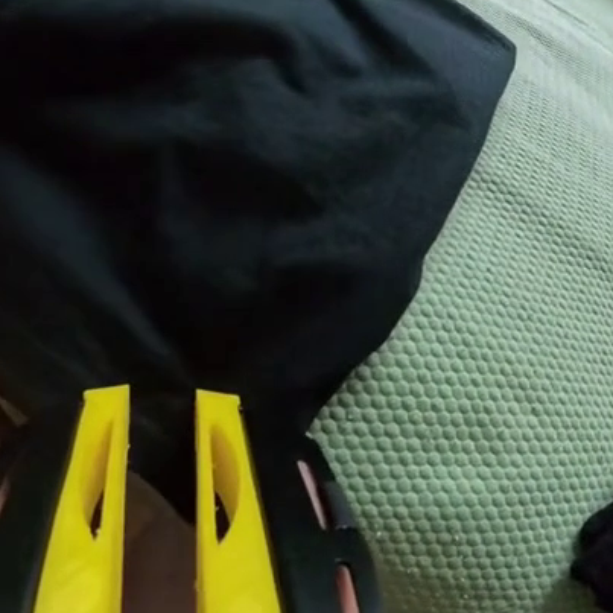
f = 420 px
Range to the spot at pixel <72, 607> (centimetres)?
approximately 4.7 centimetres
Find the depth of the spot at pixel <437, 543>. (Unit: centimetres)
approximately 16.7 centimetres
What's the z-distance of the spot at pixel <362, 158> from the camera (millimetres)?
approximately 202 millimetres
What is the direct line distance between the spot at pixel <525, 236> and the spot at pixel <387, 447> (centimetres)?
approximately 14.9 centimetres
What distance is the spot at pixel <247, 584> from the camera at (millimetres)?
approximately 61 millimetres
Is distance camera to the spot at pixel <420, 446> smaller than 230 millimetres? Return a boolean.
true
